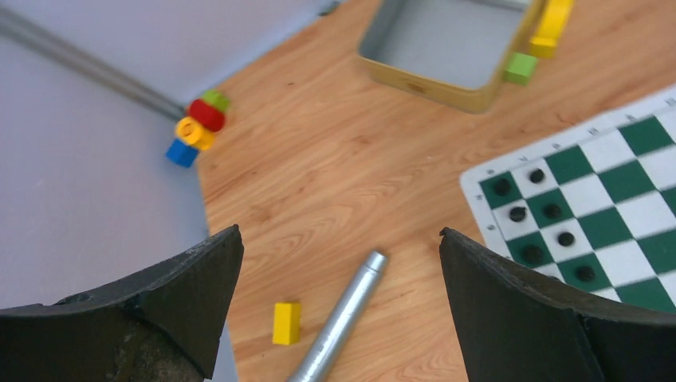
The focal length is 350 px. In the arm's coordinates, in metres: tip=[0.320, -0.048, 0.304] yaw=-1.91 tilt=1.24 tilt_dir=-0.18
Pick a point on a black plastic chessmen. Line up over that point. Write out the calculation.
Black plastic chessmen: pixel (517, 212)
Spot straight below the gripper: (444, 279)
Error right in the picture ≈ 0.085 m
Error up in the picture ≈ 0.068 m
Picture right, in the arm's axes = (cos(yaw), sin(yaw)) = (cos(-1.91), sin(-1.91)) = (-0.333, -0.943)
Picture up, in the arm's axes = (-sin(yaw), cos(yaw)) = (0.943, -0.333)
Move = error right × picture right + error up × picture up = 0.085 × (-0.333, -0.943) + 0.068 × (0.943, -0.333) = (0.036, -0.103) m
New position = tip + move = (0.320, -0.048) + (0.036, -0.103) = (0.356, -0.151) m
Length of the move = √(0.036² + (-0.103)²) = 0.109 m
Already lined up (within 0.02 m)? 0.109 ≥ 0.02, so no
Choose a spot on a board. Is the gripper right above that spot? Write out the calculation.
Board: pixel (571, 199)
Spot straight below the gripper: (444, 279)
Error right in the picture ≈ 0.140 m
Error up in the picture ≈ 0.079 m
Picture right, in the arm's axes = (cos(yaw), sin(yaw)) = (cos(-1.91), sin(-1.91)) = (-0.333, -0.943)
Picture up, in the arm's axes = (-sin(yaw), cos(yaw)) = (0.943, -0.333)
Move = error right × picture right + error up × picture up = 0.140 × (-0.333, -0.943) + 0.079 × (0.943, -0.333) = (0.028, -0.158) m
New position = tip + move = (0.320, -0.048) + (0.028, -0.158) = (0.348, -0.206) m
Length of the move = √(0.028² + (-0.158)²) = 0.160 m
Lined up (within 0.02 m)? 0.160 ≥ 0.02, so no
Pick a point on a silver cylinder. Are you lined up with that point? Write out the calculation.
Silver cylinder: pixel (324, 348)
Spot straight below the gripper: (444, 279)
Error right in the picture ≈ -0.137 m
Error up in the picture ≈ -0.077 m
Picture right, in the arm's axes = (cos(yaw), sin(yaw)) = (cos(-1.91), sin(-1.91)) = (-0.333, -0.943)
Picture up, in the arm's axes = (-sin(yaw), cos(yaw)) = (0.943, -0.333)
Move = error right × picture right + error up × picture up = -0.137 × (-0.333, -0.943) + (-0.077) × (0.943, -0.333) = (-0.027, 0.155) m
New position = tip + move = (0.320, -0.048) + (-0.027, 0.155) = (0.293, 0.107) m
Length of the move = √((-0.027)² + 0.155²) = 0.157 m
Lined up (within 0.02 m)? 0.157 ≥ 0.02, so no
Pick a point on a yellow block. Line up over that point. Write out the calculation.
Yellow block: pixel (287, 309)
Spot straight below the gripper: (444, 279)
Error right in the picture ≈ -0.195 m
Error up in the picture ≈ -0.035 m
Picture right, in the arm's axes = (cos(yaw), sin(yaw)) = (cos(-1.91), sin(-1.91)) = (-0.333, -0.943)
Picture up, in the arm's axes = (-sin(yaw), cos(yaw)) = (0.943, -0.333)
Move = error right × picture right + error up × picture up = -0.195 × (-0.333, -0.943) + (-0.035) × (0.943, -0.333) = (0.032, 0.196) m
New position = tip + move = (0.320, -0.048) + (0.032, 0.196) = (0.352, 0.148) m
Length of the move = √(0.032² + 0.196²) = 0.199 m
Already lined up (within 0.02 m)? 0.199 ≥ 0.02, so no
